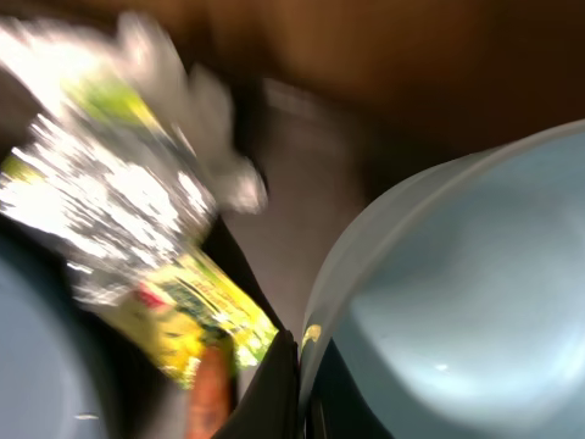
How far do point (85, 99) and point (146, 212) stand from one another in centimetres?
4.8

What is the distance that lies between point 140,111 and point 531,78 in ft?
0.540

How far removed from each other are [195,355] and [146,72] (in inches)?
4.99

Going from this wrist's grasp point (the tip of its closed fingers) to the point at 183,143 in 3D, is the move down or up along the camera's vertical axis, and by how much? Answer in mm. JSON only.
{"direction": "up", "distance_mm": 58}

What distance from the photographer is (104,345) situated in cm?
17.9

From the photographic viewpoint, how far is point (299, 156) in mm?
182

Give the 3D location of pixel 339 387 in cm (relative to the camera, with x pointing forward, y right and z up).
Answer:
(6.5, 0.8, -2.8)

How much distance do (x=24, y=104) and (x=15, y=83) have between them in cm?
1.0

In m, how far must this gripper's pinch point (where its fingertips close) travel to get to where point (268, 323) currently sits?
0.095

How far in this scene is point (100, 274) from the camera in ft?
0.534

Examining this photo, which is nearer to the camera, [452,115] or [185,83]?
[185,83]

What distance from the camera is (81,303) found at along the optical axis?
16.1 centimetres

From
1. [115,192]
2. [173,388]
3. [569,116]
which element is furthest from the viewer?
[173,388]

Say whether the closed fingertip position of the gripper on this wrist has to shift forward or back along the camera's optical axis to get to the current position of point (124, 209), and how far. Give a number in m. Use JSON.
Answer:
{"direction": "forward", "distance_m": 0.051}

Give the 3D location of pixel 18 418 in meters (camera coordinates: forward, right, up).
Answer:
(0.204, -0.143, -0.104)

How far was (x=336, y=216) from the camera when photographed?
18.5 centimetres

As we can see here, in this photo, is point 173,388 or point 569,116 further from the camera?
point 173,388

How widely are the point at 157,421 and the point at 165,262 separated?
0.095 m

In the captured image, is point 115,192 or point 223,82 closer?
point 115,192

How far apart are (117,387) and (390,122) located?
0.616 ft

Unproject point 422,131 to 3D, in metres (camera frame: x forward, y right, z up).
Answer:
(0.179, 0.059, 0.040)

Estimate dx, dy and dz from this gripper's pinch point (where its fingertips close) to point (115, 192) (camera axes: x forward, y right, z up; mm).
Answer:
(47, -63, 44)

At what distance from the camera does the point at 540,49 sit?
0.563 feet

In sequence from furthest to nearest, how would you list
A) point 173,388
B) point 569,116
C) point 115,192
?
point 173,388 → point 569,116 → point 115,192

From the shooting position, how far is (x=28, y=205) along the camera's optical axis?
0.152 m

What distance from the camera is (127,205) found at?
5.70 inches

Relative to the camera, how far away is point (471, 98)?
0.176m
